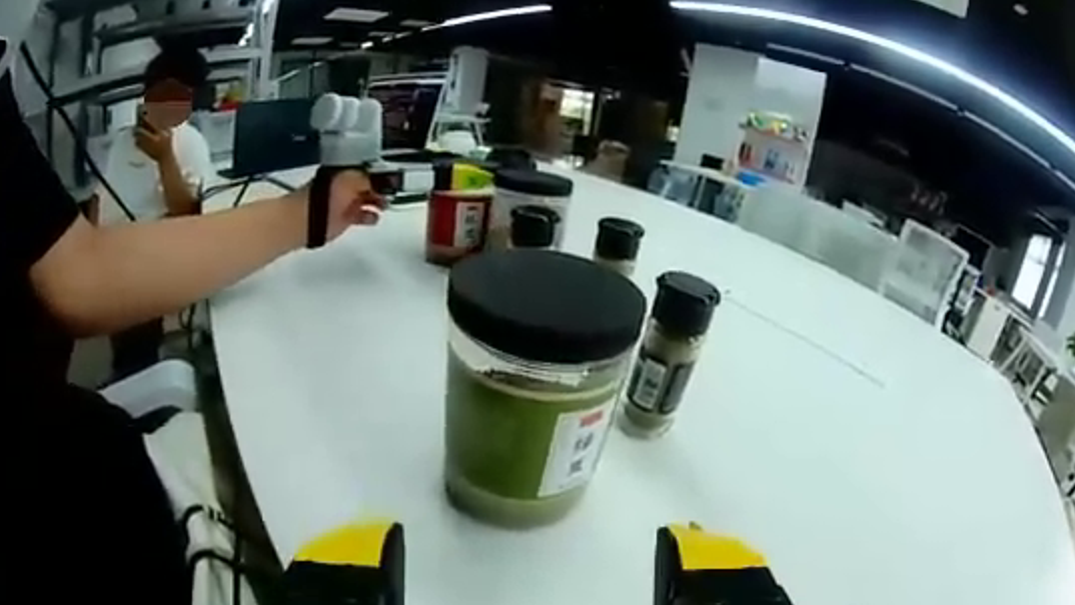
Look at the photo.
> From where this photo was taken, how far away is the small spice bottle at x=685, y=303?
228mm.
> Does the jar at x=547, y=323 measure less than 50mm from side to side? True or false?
False.
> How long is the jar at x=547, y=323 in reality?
133mm.
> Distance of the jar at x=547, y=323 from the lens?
147mm.
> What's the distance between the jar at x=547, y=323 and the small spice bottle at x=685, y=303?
116mm.
